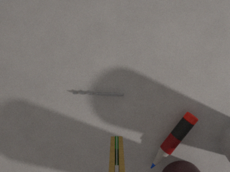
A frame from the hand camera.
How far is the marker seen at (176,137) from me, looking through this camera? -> Roughly 25.5cm.
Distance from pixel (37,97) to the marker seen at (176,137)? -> Approximately 19.6cm.
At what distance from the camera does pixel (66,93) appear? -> I'd say 26.2cm.
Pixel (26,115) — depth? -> 27.1cm or so.
